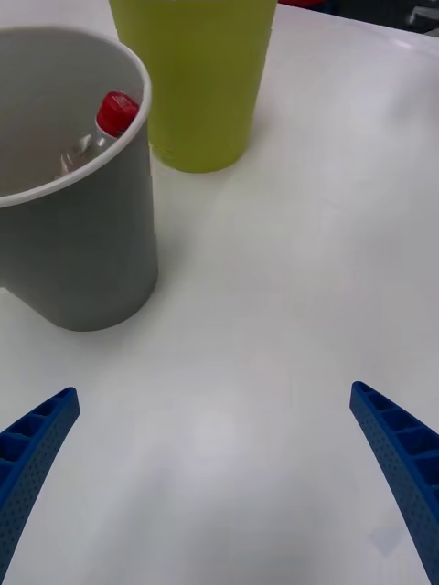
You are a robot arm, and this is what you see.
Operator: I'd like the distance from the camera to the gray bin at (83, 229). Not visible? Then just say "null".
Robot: 25.2 cm
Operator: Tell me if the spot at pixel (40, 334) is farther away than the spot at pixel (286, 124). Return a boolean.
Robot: false
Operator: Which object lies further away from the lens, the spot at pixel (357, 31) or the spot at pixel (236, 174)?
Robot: the spot at pixel (357, 31)
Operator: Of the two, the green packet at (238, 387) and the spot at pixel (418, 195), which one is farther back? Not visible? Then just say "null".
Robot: null
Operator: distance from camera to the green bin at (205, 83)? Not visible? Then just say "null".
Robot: 40.8 cm
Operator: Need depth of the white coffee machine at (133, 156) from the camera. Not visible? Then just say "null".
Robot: null
